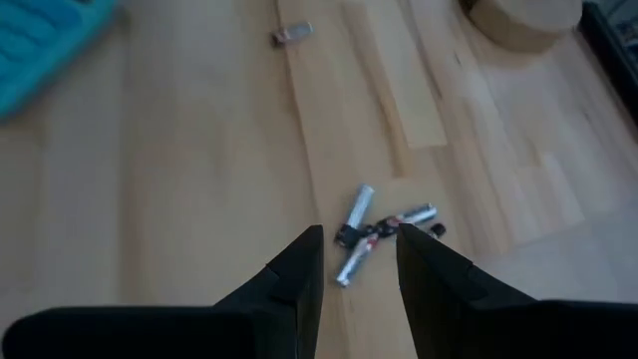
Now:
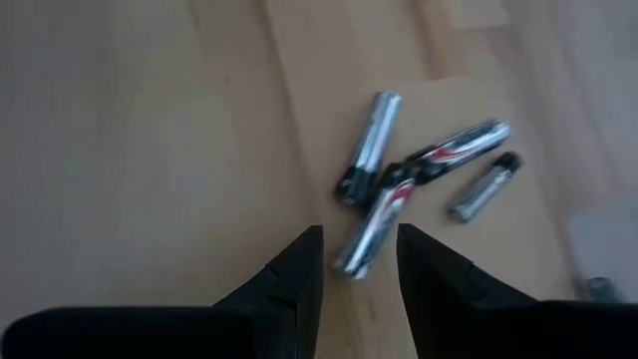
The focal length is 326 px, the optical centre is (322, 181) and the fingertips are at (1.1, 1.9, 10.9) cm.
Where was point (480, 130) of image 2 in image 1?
[420, 208]
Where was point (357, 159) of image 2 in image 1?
[348, 221]
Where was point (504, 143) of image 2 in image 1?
[435, 217]
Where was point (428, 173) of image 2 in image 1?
[387, 231]
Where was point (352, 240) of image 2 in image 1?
[342, 265]
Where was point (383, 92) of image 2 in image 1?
[364, 184]
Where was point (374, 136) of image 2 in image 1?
[357, 209]
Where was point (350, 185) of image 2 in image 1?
[343, 235]
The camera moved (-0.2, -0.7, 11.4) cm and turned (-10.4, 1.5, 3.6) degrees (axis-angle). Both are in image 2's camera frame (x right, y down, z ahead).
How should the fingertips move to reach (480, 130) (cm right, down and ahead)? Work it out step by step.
Match in image 1: (420, 208)
Lens distortion: small
Without the rotation = (420, 208) rotated by (10.4, -1.5, -3.6) degrees = (411, 143)
Parallax in x = 411 − 480 = -69 px
Pixels from centre = 411 − 322 = 89 px
Depth = (focal length × move right − pixels from centre × move ahead) / parallax = (326 × (-0.2) − 89 × 11.4) / (-69) = (-65.2 − 1014.6) / (-69) = -1079.8 / (-69) = 15.6 cm
Right of the camera = (x − centre x) × depth / focal length = (480 − 322) × 15.6 / 326 = 7.6 cm
Down from the camera = (y − centre y) × depth / focal length = (130 − 181) × 15.6 / 326 = -2.4 cm
From the fingertips = (right, down, depth) − fingertips = (7.6, -2.4, 15.6) − (1.1, 1.9, 10.9) = (6.5, -4.3, 4.7) cm
Between the fingers? no
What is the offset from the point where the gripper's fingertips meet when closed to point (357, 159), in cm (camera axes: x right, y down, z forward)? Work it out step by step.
Match in image 1: (348, 221)
Lens distortion: small, but there's too little parallax to triangulate reliably
Estimated depth ≈ 13.3 cm
Right of the camera = (x − centre x) × depth / focal length = (357 − 322) × 13.3 / 326 = 1.4 cm
Down from the camera = (y − centre y) × depth / focal length = (159 − 181) × 13.3 / 326 = -0.9 cm
From the fingertips = (right, down, depth) − fingertips = (1.4, -0.9, 13.3) − (1.1, 1.9, 10.9) = (0.3, -2.8, 2.4) cm
Between the fingers? no
